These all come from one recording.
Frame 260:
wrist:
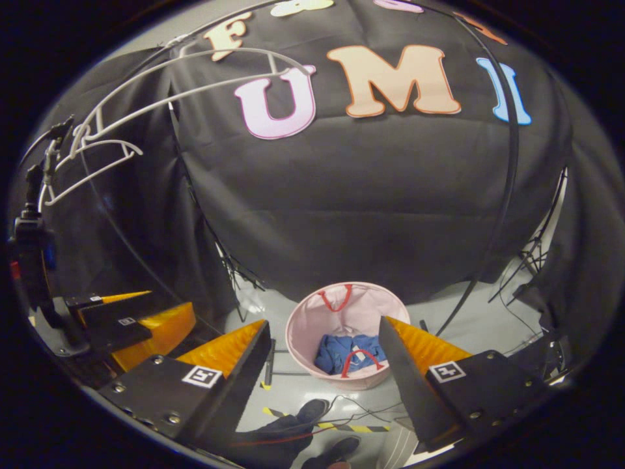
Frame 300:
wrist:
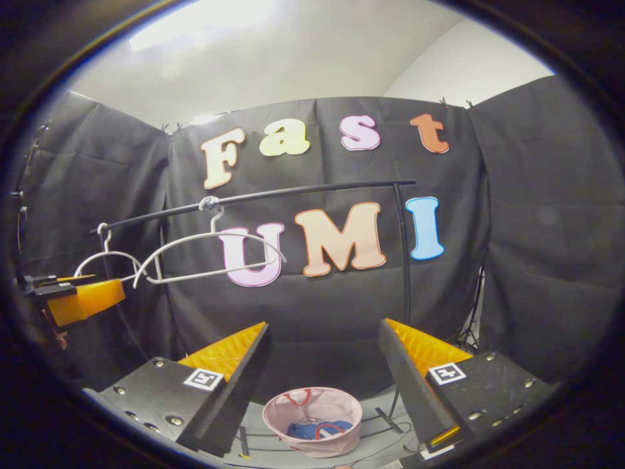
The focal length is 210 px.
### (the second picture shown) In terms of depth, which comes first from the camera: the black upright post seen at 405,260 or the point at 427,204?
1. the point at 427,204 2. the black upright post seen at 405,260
2

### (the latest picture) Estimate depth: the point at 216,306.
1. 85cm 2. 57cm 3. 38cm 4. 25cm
1

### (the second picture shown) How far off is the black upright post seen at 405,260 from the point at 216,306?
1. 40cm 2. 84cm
2

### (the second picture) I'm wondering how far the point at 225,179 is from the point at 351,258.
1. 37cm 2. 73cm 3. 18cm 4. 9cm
2

